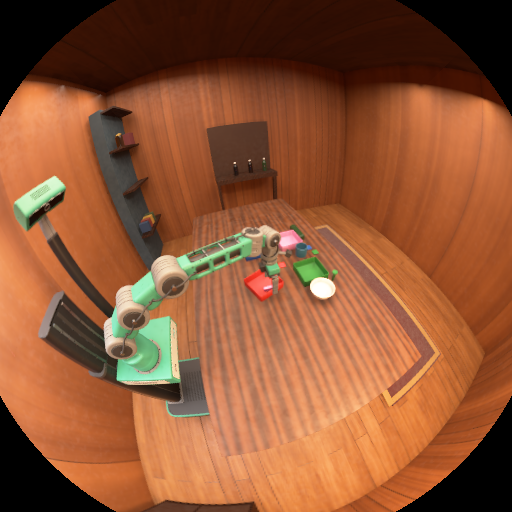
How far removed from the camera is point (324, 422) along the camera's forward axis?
1.363 feet

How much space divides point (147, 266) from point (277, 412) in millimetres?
2543

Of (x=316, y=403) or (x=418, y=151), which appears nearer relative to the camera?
(x=316, y=403)

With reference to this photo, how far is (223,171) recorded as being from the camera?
2433 millimetres

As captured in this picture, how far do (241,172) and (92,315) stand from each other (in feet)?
8.626

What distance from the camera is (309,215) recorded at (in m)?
3.124

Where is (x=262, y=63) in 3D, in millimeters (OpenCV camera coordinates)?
(96, -2836, 1460)

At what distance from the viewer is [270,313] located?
84.3cm

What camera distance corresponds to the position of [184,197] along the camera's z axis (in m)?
2.542

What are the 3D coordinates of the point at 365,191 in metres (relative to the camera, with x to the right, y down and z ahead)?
(1.978, -1.165, 2.603)

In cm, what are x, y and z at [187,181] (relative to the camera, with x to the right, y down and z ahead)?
(-105.4, -114.7, 240.1)

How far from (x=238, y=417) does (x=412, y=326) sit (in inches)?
74.97

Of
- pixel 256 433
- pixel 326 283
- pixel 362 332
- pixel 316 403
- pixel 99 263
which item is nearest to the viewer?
pixel 256 433

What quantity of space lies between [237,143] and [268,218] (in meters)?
1.519

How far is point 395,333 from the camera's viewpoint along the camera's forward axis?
631 mm

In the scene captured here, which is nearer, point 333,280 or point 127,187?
point 333,280

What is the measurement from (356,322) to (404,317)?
4.318 ft

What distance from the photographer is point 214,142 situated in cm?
211.4

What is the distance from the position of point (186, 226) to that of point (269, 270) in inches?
101.55

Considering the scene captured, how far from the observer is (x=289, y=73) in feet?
5.342

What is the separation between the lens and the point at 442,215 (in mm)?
1278

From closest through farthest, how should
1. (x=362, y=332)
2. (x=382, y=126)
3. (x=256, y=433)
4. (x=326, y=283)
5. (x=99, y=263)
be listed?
(x=256, y=433), (x=362, y=332), (x=326, y=283), (x=99, y=263), (x=382, y=126)

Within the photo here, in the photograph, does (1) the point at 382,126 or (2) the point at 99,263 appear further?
(1) the point at 382,126
